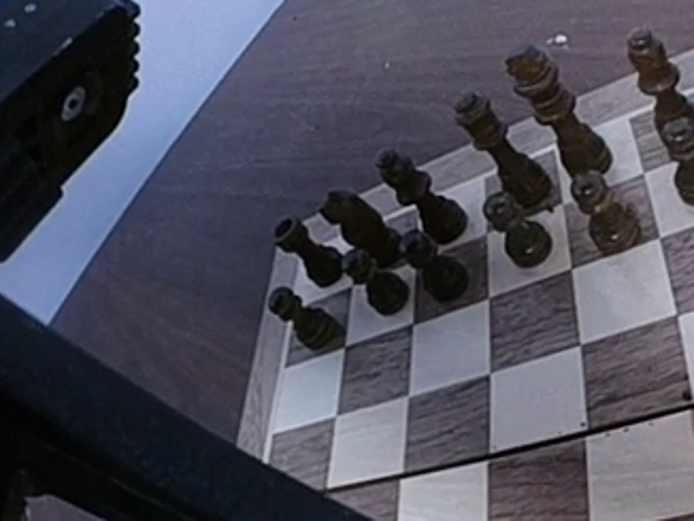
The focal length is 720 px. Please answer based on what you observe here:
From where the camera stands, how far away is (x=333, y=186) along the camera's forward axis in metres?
0.40

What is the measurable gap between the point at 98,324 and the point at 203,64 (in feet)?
0.97

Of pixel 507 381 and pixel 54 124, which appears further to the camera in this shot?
pixel 507 381

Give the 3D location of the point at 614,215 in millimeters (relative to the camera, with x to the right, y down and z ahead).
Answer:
(81, -15, 210)

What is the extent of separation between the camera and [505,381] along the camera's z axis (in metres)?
0.21

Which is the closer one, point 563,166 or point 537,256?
point 537,256

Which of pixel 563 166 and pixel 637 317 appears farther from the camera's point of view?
pixel 563 166

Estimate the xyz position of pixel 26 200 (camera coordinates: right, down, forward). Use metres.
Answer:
(-0.055, -0.011, 0.117)

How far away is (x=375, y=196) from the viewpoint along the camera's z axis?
321 millimetres

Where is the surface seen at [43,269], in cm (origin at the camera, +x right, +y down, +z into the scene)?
(-25.3, 0.3, 56.9)

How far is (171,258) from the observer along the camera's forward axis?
18.81 inches

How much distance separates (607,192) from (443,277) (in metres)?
0.07

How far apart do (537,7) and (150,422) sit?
361 millimetres

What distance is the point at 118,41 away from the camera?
12.8 centimetres

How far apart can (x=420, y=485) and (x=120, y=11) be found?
0.16 m

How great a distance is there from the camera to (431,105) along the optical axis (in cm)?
38.3

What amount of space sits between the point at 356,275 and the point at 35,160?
152 millimetres

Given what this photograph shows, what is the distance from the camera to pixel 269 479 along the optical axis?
8.2cm

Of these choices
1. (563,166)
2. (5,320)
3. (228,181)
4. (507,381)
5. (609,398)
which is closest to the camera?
(5,320)

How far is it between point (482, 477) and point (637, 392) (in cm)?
5.1

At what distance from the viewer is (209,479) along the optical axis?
7.8 centimetres

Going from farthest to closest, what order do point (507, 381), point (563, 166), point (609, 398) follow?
point (563, 166) > point (507, 381) > point (609, 398)

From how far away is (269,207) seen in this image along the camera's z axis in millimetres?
430
